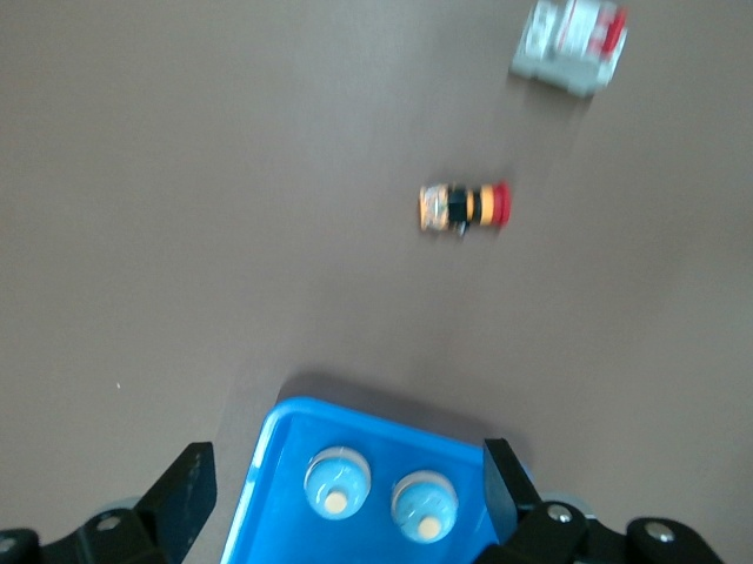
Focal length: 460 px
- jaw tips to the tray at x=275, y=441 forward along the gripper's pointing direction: 9.7in.
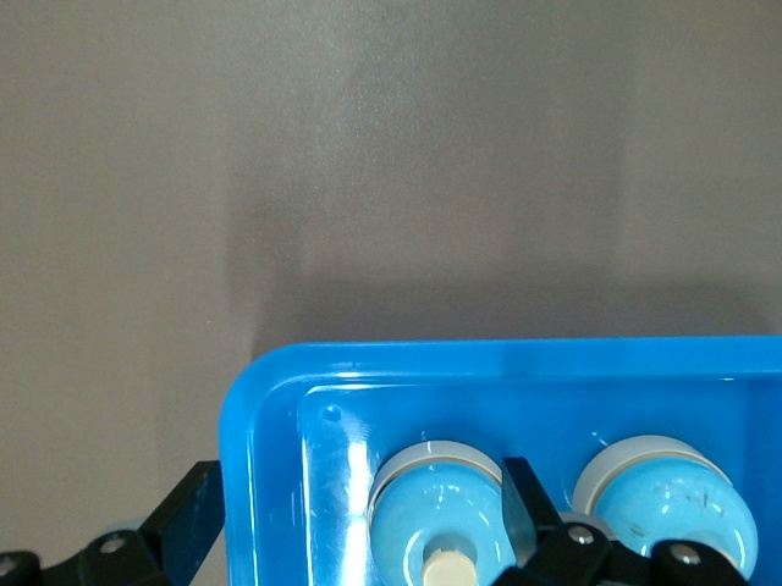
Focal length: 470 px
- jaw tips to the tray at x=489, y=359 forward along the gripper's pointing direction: 0.4in.
